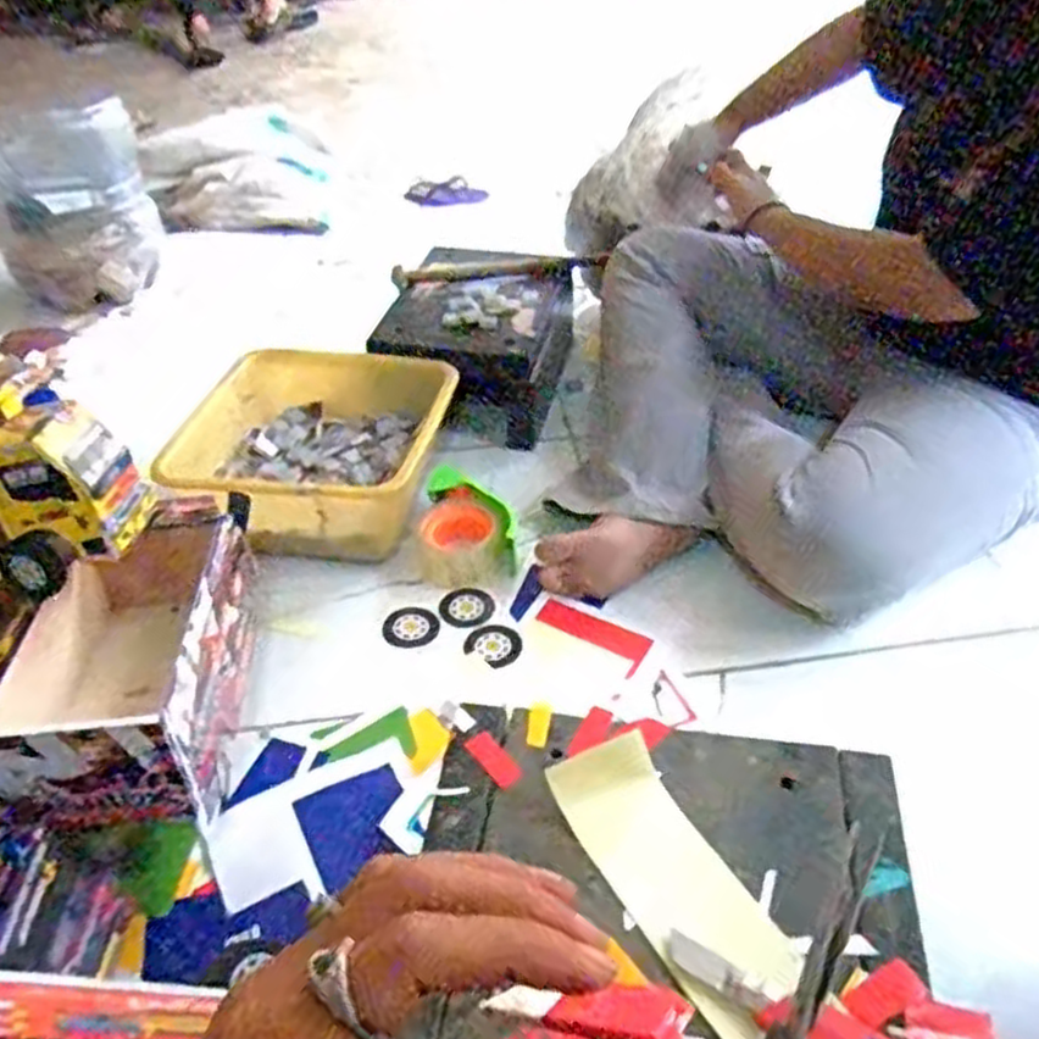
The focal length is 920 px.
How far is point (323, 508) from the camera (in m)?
0.995
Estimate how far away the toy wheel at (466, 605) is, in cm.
94.6
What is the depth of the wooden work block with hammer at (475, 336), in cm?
120.4
